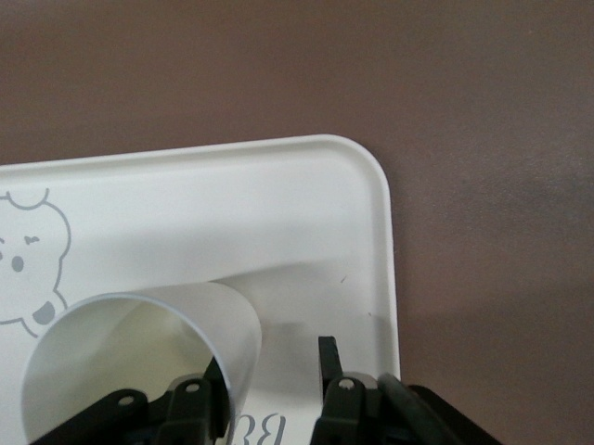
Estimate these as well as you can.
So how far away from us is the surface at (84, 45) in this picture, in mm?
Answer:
211 mm
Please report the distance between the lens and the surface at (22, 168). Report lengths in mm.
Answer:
211 mm
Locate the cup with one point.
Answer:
(138, 372)
